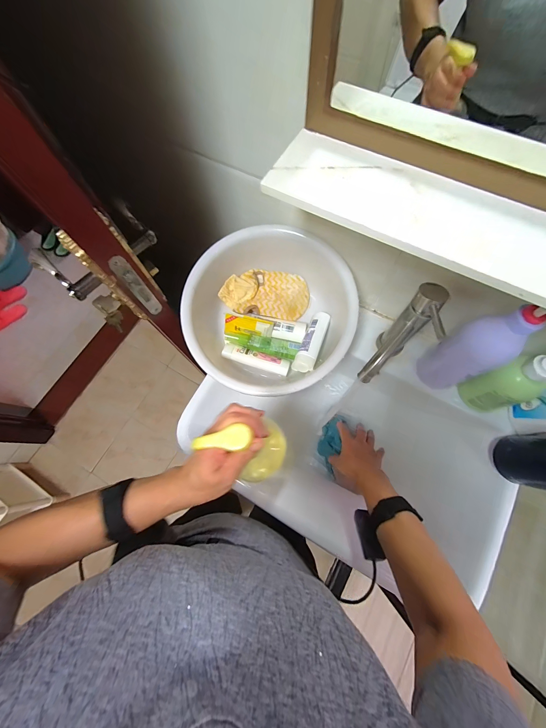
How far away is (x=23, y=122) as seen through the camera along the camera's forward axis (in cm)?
21.4

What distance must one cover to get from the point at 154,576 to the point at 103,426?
1408 mm

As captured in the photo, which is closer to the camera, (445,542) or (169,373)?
(445,542)

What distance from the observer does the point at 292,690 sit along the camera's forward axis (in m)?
0.175

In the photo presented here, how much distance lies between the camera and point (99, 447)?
134.5 centimetres

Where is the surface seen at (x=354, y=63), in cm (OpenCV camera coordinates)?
(42.8, -157.9, 143.1)

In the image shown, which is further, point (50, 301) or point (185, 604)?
point (50, 301)

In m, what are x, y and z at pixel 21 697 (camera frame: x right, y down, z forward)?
(-0.133, 0.177, 0.145)

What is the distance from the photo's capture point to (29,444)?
127.8cm

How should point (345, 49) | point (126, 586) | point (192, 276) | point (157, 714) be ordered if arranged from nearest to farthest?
point (157, 714) → point (126, 586) → point (192, 276) → point (345, 49)

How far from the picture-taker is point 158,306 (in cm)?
46.6

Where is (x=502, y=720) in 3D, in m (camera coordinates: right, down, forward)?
(0.171, 0.266, 0.204)

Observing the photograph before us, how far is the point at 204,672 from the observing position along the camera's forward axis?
0.603 ft

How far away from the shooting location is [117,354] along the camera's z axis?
1467mm

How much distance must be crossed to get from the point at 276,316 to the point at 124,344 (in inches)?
48.52

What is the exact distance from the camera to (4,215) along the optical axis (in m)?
1.479

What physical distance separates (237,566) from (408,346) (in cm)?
49.2

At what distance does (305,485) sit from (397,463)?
0.854 feet

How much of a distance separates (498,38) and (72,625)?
3.261 feet

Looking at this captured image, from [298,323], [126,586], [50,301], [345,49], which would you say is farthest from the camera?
[50,301]

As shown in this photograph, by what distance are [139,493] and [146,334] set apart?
4.204 feet

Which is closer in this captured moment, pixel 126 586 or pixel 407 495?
pixel 126 586

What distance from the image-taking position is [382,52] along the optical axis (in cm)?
145.7
